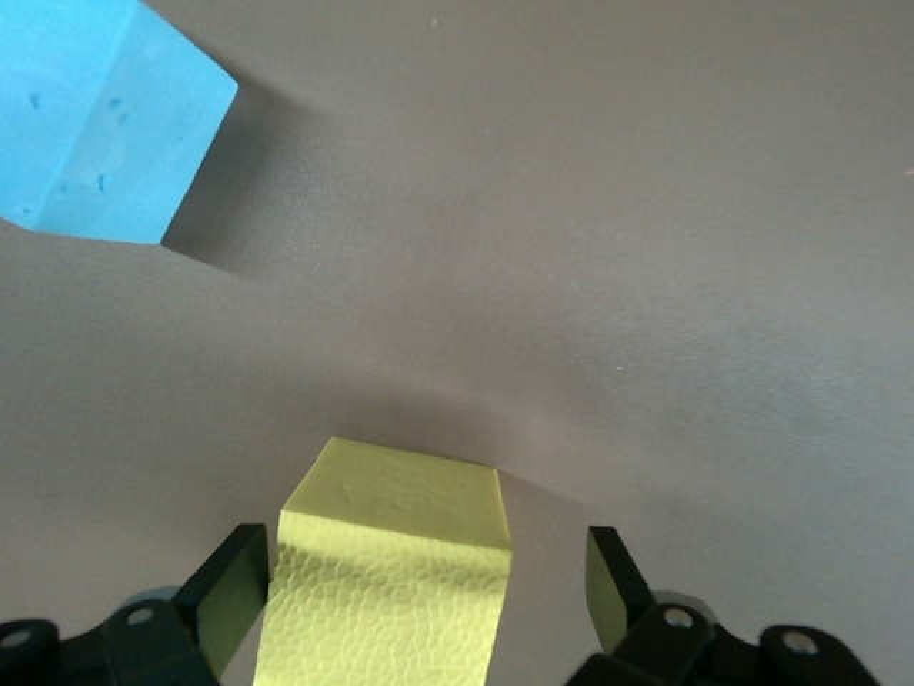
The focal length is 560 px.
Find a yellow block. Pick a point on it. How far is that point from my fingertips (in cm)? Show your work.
Where the fingertips would meet: at (426, 558), depth ≈ 16.4 cm
Yellow block: at (389, 586), depth ≈ 14.0 cm
Forward = object depth - fingertip depth = 14.0 - 16.4 = -2.4 cm
Right of the fingertips ≈ -0.8 cm
Down from the fingertips ≈ -0.2 cm
Straight-line distance = sqrt(forward^2 + right^2 + down^2) = sqrt((-2.4)^2 + (-0.8)^2 + (-0.2)^2) = 2.5 cm
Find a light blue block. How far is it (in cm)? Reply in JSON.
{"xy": [116, 106], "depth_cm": 13.4}
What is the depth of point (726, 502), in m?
0.20
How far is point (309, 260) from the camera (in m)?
0.19
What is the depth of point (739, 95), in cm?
18.4
